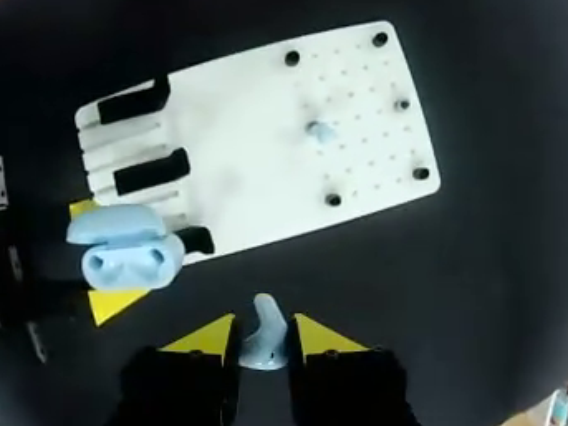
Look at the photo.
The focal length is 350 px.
Operator: The surface at 257,67: more than 0.2 meters from the lens or not?
A. Yes
B. No
Robot: A
Operator: So how far is the surface at 149,300 from the surface at 386,194?
A. 1.25 meters
B. 0.71 meters
C. 0.40 meters
D. 0.23 meters
Robot: D
Operator: Estimate the true distance between the surface at 257,67 and the surface at 206,287.
A. 0.12 meters
B. 0.49 meters
C. 0.31 meters
D. 0.19 meters
Robot: D
Operator: Estimate the camera's range to the surface at 202,189.
A. 0.99 meters
B. 0.28 meters
C. 0.43 meters
D. 0.65 meters
Robot: B
Operator: From the camera, how far is the surface at 386,194?
A. 0.19 meters
B. 0.29 meters
Robot: B
Operator: Tell me how far into the scene the surface at 288,398 sits, measured from the camera.
A. 0.64 meters
B. 0.31 meters
Robot: B
Operator: Tell me how far into the scene the surface at 149,300 sits, measured from the camera.
A. 0.11 meters
B. 0.18 meters
C. 0.29 meters
Robot: C
Operator: I need to know if the surface at 206,287 is closer than 0.16 meters to the camera.
A. No
B. Yes
Robot: A
